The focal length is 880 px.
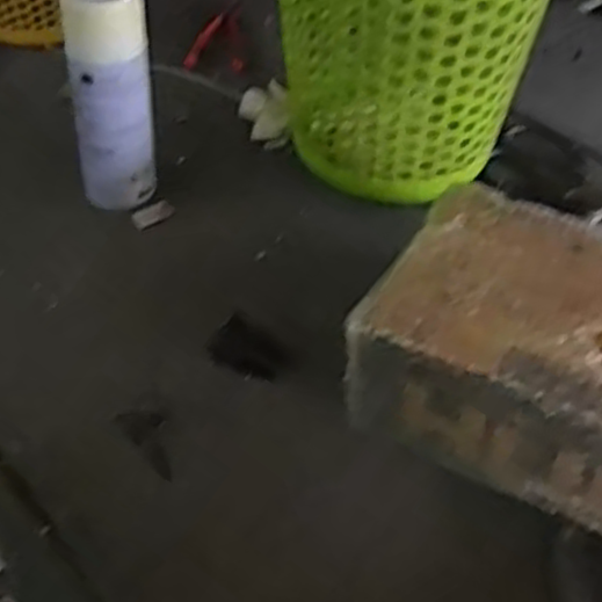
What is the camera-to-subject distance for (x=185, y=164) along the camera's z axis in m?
0.848

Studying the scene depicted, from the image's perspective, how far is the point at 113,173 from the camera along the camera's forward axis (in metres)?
0.765

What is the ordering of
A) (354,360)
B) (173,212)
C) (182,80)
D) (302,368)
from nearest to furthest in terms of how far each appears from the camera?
1. (354,360)
2. (302,368)
3. (173,212)
4. (182,80)

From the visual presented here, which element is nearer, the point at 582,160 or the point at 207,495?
the point at 207,495

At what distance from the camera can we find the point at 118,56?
2.261 feet

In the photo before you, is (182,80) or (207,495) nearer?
(207,495)

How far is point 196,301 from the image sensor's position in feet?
2.361

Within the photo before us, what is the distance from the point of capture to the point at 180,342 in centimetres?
68.6

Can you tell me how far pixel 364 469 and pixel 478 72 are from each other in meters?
0.325

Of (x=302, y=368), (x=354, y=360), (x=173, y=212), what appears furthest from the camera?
(x=173, y=212)

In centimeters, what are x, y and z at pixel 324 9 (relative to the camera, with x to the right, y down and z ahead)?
(1.8, -22.5, 67.1)

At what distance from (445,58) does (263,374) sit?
279mm

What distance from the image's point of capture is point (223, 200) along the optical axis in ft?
2.657

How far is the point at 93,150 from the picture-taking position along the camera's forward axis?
748 mm

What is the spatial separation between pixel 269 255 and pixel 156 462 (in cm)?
22.4

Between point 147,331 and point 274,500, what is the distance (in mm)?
184

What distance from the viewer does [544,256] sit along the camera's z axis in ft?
1.961

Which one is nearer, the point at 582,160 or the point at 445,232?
the point at 445,232

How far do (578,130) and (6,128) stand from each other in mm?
599

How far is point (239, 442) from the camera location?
2.039 feet

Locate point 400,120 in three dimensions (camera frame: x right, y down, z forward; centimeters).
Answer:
(8.1, -14.9, 72.4)

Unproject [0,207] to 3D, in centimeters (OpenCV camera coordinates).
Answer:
(-28.1, -8.8, 79.9)

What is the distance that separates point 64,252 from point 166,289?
0.347 feet
